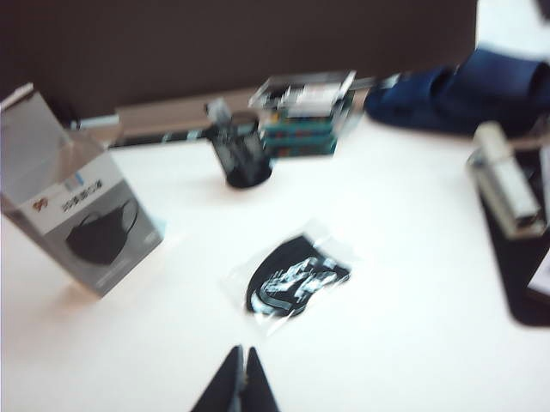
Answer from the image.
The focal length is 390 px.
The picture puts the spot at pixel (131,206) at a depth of 54.3cm.
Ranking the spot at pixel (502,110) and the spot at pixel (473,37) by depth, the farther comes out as the spot at pixel (473,37).
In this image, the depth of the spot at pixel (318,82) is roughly 71.9cm.
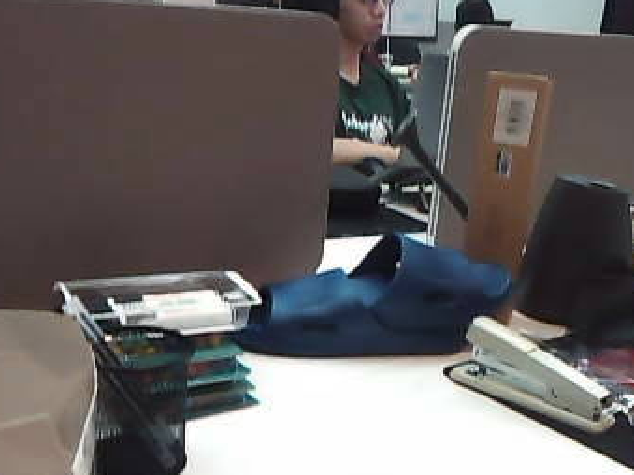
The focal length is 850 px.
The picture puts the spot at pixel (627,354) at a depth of 91.9cm.
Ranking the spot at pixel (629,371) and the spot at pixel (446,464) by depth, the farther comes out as the spot at pixel (629,371).
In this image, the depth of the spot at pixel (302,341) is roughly 87.6cm.
